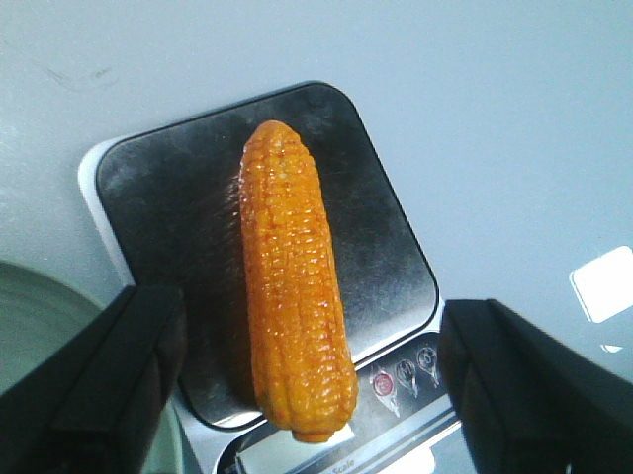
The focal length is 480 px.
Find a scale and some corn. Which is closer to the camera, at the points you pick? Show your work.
Scale: pixel (159, 188), depth ≈ 22.2 cm
Corn: pixel (304, 375), depth ≈ 18.5 cm
Comparison: 18.5 < 22.2
Answer: corn
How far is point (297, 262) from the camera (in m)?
0.195
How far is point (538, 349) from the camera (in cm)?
8.4
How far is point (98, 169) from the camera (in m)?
0.216
